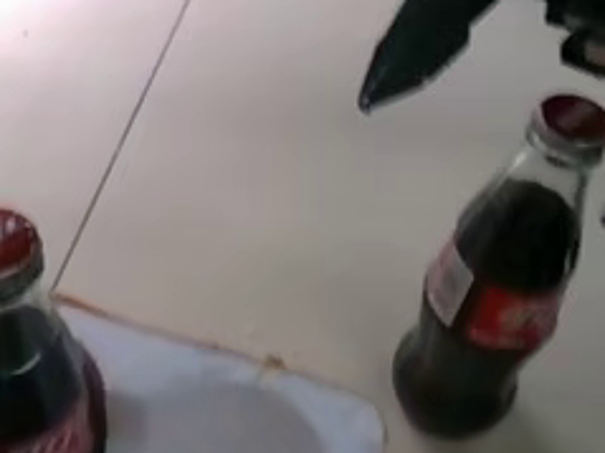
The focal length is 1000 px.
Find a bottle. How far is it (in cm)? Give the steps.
Location: (492, 287)
Edges: (447, 242), (563, 287)
Apparent span = sqrt((563 - 447)^2 + (287 - 242)^2) = 124 px
True span ≈ 4.7 cm
Distance = focal length * true span / apparent span = 1000 * 4.7 / 124 = 37.9 cm
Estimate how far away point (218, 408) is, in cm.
35.1
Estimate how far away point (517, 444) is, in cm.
43.7
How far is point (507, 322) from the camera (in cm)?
38.8
